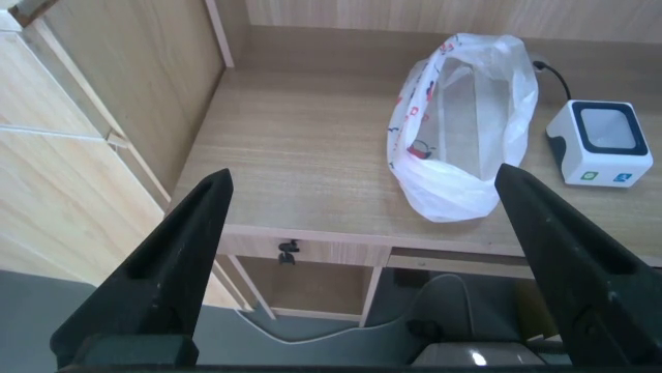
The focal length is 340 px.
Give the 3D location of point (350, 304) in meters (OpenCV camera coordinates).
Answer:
(0.064, 0.316, 1.003)

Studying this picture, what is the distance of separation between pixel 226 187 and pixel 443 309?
1.129 m

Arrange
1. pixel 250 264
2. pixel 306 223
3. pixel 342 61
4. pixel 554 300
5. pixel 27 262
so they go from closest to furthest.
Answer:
pixel 554 300, pixel 306 223, pixel 342 61, pixel 250 264, pixel 27 262

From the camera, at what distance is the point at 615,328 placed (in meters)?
0.073

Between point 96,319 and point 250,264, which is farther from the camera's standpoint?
point 250,264

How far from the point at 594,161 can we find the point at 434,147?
0.210 meters

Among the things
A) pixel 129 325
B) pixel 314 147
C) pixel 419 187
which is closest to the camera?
pixel 129 325

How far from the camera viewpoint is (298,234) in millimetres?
472

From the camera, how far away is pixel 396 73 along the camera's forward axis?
0.648m

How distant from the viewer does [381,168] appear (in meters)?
0.522

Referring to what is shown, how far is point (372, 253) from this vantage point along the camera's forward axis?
542mm

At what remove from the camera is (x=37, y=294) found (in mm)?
1183

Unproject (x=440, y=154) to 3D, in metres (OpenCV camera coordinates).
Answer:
(0.173, -0.061, 0.535)

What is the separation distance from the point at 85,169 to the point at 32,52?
7.68 inches

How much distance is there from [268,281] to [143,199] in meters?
0.502

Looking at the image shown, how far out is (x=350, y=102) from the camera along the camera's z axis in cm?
60.3

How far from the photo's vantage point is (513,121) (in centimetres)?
49.6

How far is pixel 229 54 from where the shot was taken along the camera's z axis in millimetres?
630

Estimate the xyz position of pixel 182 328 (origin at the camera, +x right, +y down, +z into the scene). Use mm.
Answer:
(-38, 35, 90)

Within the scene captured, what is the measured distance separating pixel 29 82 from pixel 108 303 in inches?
15.28

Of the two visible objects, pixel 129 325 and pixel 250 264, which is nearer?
pixel 129 325

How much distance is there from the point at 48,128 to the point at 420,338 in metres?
1.038

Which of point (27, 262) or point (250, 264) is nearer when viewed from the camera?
point (250, 264)
